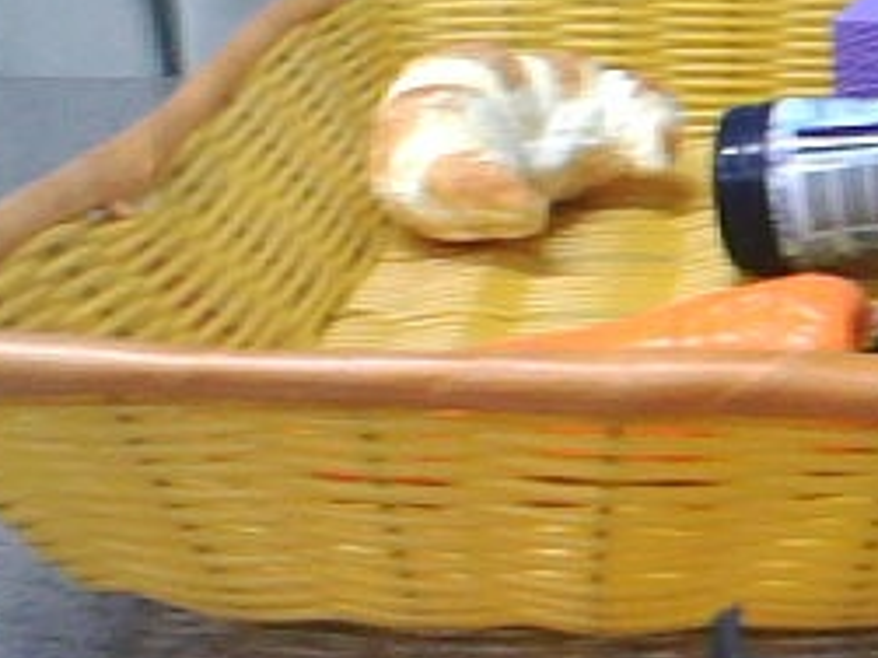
If a text caption were centered exactly between the orange carrot and the croissant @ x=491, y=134, on which side of the caption would the orange carrot be: left or right?
=> Right
If you spun the picture half a turn, which of the croissant or the orange carrot would sit lower in the frame?
=> The croissant
Would a stick that only spans the distance from the camera to the croissant be long enough to touch the orange carrot from the camera?
=> Yes
Is it accurate to tell a viewer of this photo that the croissant sits on the right side of the orange carrot?
=> No
With pixel x increasing to the right, is the yellow basket @ x=180, y=358's x-coordinate minus the image centre's x negative or positive?
=> Negative
Measuring in pixels up from the bottom edge of the photo, is the orange carrot at a lesser height than the croissant?
=> Yes
